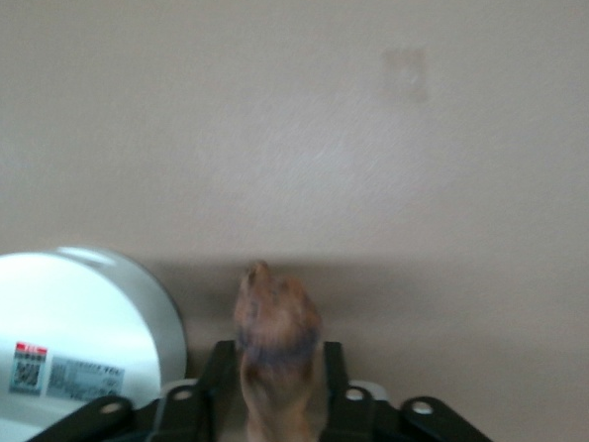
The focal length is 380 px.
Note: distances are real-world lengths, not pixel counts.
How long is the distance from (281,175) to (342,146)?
0.118ft

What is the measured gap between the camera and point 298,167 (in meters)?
0.206

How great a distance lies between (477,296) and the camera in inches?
8.12

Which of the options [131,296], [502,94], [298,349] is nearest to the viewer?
[298,349]

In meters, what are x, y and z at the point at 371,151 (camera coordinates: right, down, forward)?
(0.041, -0.037, 0.205)

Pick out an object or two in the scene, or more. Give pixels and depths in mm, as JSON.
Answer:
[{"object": "lion statue", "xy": [276, 324], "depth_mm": 143}, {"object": "label", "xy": [66, 375], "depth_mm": 177}]

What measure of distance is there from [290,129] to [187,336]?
12.6 cm

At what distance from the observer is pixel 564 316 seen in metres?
0.206

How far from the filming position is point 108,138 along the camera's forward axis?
8.17 inches

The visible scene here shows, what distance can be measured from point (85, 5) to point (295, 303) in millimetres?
193

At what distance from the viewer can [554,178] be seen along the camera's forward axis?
0.203 meters

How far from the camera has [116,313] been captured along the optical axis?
17.9 cm

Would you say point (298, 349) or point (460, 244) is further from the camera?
point (460, 244)

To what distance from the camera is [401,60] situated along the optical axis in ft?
0.664

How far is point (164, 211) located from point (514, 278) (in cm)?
19.3

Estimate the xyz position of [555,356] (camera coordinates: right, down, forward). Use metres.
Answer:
(0.144, 0.074, 0.206)

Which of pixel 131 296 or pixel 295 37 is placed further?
pixel 295 37

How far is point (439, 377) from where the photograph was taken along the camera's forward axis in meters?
0.208
